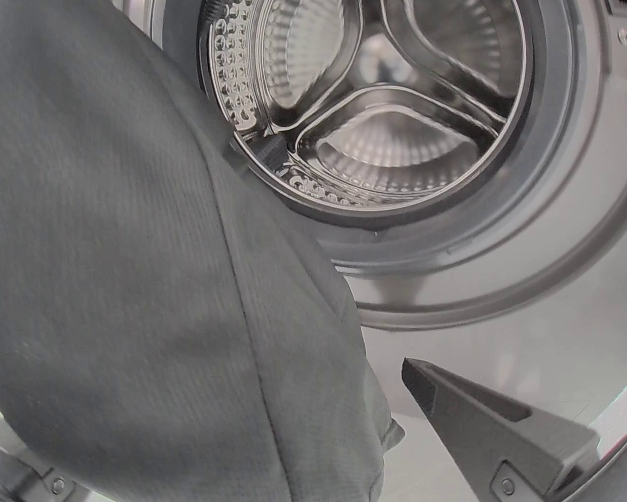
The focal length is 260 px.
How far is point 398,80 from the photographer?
0.343 meters

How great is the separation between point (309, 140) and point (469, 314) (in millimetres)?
422

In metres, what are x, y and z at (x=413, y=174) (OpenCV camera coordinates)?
(0.181, -0.133, 0.431)

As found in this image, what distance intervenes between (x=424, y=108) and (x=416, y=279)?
306 mm

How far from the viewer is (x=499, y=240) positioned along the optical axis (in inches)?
6.00

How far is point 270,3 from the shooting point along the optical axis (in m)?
0.338

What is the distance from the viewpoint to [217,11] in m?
0.177

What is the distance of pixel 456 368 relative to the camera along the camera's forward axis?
238mm

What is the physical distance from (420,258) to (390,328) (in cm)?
8.7

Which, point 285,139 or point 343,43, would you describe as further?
point 285,139

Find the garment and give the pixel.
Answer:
[118, 268]

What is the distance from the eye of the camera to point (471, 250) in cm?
16.5

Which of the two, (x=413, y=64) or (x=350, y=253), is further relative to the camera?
(x=413, y=64)

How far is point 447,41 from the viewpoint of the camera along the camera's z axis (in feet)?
0.931

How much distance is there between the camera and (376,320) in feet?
0.811

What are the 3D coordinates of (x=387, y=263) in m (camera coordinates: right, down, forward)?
(0.059, 0.010, 0.202)

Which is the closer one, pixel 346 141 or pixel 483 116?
pixel 483 116

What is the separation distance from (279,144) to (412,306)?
0.375 m
